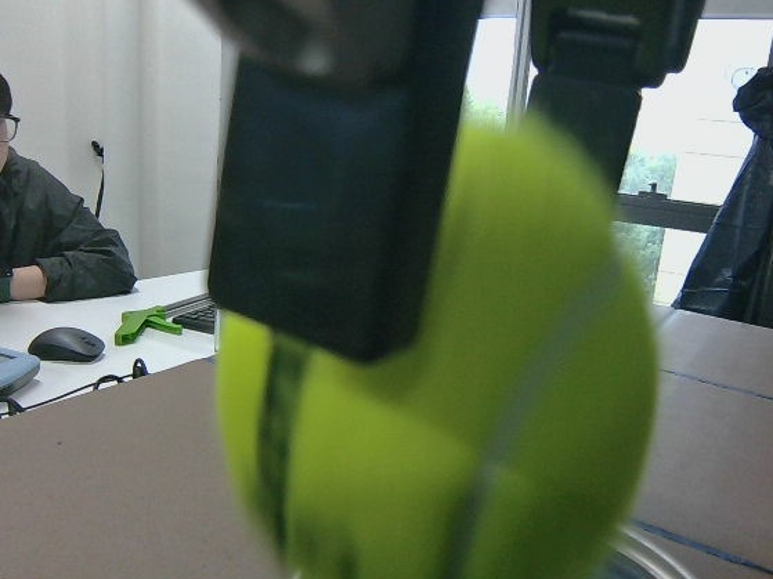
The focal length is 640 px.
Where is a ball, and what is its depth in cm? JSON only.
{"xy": [459, 471], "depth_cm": 11.8}
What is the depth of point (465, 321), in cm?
11.5
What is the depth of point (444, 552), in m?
0.13
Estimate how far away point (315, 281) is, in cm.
10.2
